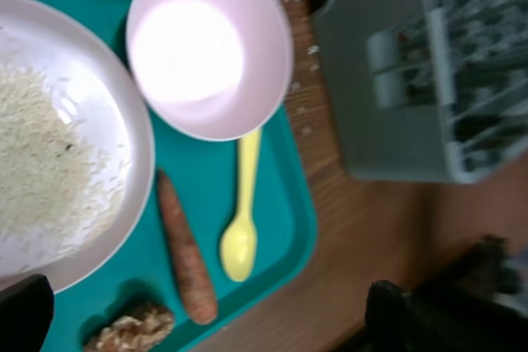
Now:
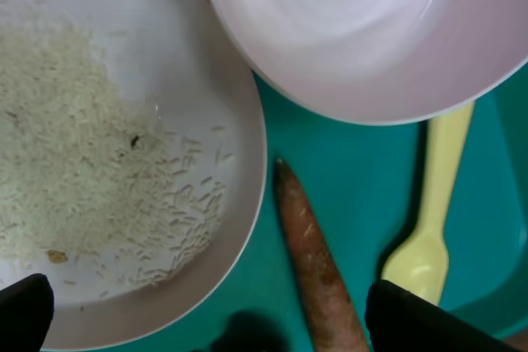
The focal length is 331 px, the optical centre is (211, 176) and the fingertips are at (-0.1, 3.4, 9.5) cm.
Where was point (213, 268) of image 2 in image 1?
[113, 238]
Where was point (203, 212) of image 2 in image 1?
[109, 200]
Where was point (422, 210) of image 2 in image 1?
[239, 201]
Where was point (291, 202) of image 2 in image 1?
[166, 192]
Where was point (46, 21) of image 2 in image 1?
[14, 65]
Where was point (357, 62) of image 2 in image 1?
[206, 109]
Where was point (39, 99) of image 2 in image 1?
[3, 113]
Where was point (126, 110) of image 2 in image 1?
[63, 127]
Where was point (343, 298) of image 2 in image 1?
[198, 256]
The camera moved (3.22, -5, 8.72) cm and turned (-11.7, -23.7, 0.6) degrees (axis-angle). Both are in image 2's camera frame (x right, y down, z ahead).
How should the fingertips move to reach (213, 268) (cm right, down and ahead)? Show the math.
Same point in image 1: (113, 238)
Lens distortion: small
Corrected for the turn = (113, 238) rotated by (11.7, 23.7, -0.6) degrees = (254, 168)
Shift in y = 168 − 268 = -100 px
Pixels from centre = 168 − 176 = -8 px
Depth = (focal length × move down − pixels from centre × move ahead) / shift = (331 × (-5) − (-8) × 8.72) / (-100) = (-1655 − (-69.76)) / (-100) = -1585.24 / (-100) = 15.9 cm
Right of the camera = (x − centre x) × depth / focal length = (213 − 211) × 15.9 / 331 = 0.1 cm
Down from the camera = (y − centre y) × depth / focal length = (268 − 176) × 15.9 / 331 = 4.4 cm
From the fingertips = (right, down, depth) − fingertips = (0.1, 4.4, 15.9) − (-0.1, 3.4, 9.5) = (0.2, 1.0, 6.4) cm
Is that point where the fingertips would close? no
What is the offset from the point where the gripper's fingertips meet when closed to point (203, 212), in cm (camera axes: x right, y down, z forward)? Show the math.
Same point in image 1: (109, 200)
Lens distortion: small
Corrected for the turn = (109, 200) rotated by (11.7, 23.7, -0.6) degrees = (249, 132)
Shift in y = 132 − 212 = -80 px
Pixels from centre = 132 − 176 = -44 px
Depth = (focal length × move down − pixels from centre × move ahead) / shift = (331 × (-5) − (-44) × 8.72) / (-80) = (-1655 − (-383.68)) / (-80) = -1271.32 / (-80) = 15.9 cm
Right of the camera = (x − centre x) × depth / focal length = (203 − 211) × 15.9 / 331 = -0.4 cm
Down from the camera = (y − centre y) × depth / focal length = (212 − 176) × 15.9 / 331 = 1.7 cm
From the fingertips = (right, down, depth) − fingertips = (-0.4, 1.7, 15.9) − (-0.1, 3.4, 9.5) = (-0.3, -1.7, 6.4) cm
Is that point where the fingertips would close? no
